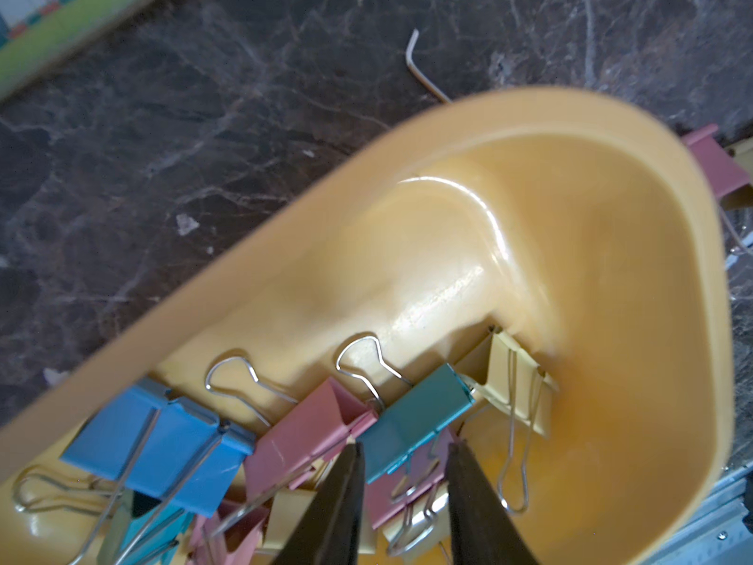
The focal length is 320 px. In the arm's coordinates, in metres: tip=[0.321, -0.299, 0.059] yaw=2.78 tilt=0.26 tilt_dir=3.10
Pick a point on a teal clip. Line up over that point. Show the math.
Teal clip: at (414, 420)
Going straight down, the gripper lands at: (382, 374)
Error right in the image ≈ 0.011 m
Error up in the image ≈ -0.014 m
Image right, in the arm's axes = (cos(yaw), sin(yaw)) = (cos(2.78), sin(2.78)) = (-0.935, 0.354)
Image up, in the arm's axes = (-sin(yaw), cos(yaw)) = (-0.354, -0.935)
Move = error right * image right + error up * image up = 0.011 * (-0.935, 0.354) + (-0.014) * (-0.354, -0.935) = (-0.005, 0.017) m
Goal = tip + move = (0.321, -0.299) + (-0.005, 0.017) = (0.316, -0.282) m
Distance to move = sqrt((-0.005)^2 + 0.017^2) = 0.018 m
Lined up already (within 0.02 m)? 0.018 < 0.02, so yes
